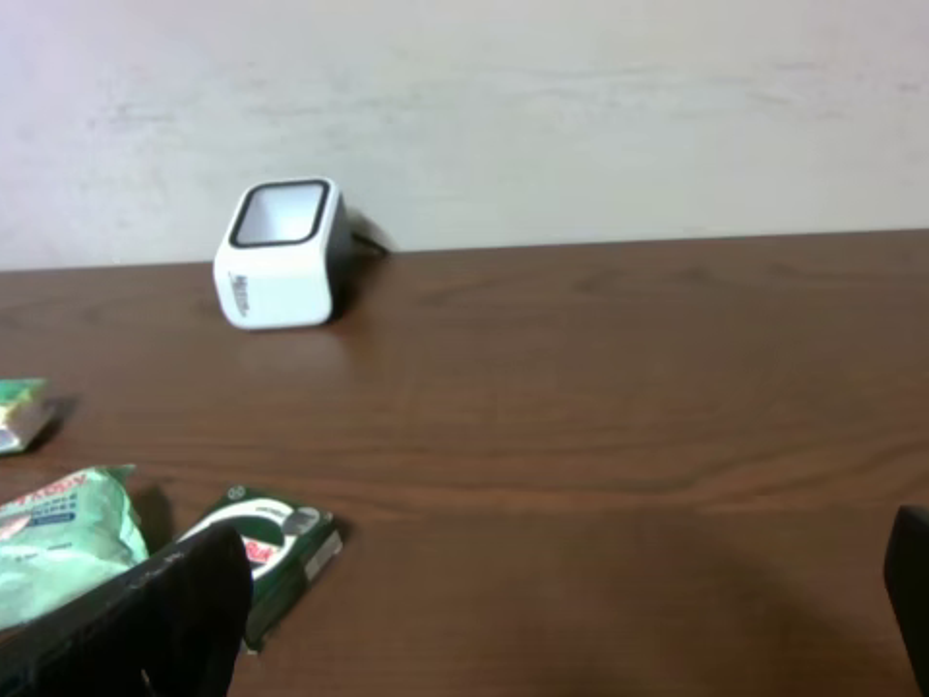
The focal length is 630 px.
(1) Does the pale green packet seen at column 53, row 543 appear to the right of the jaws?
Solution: no
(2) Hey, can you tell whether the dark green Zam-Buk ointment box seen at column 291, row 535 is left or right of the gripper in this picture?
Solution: left
